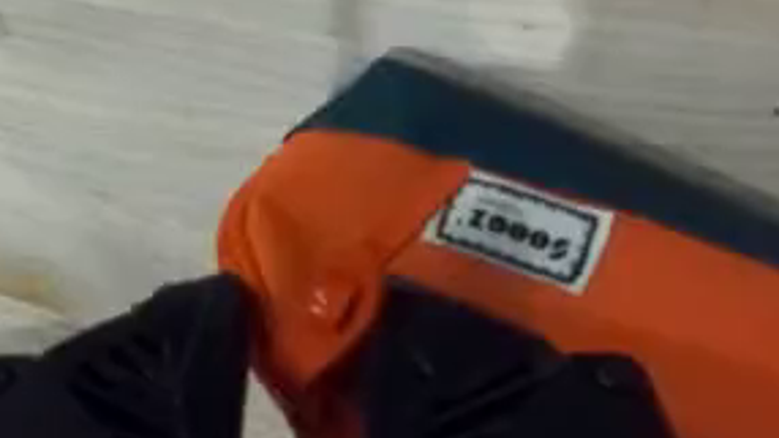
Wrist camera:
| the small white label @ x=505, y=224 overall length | 3 cm |
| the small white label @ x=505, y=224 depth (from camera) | 22 cm |
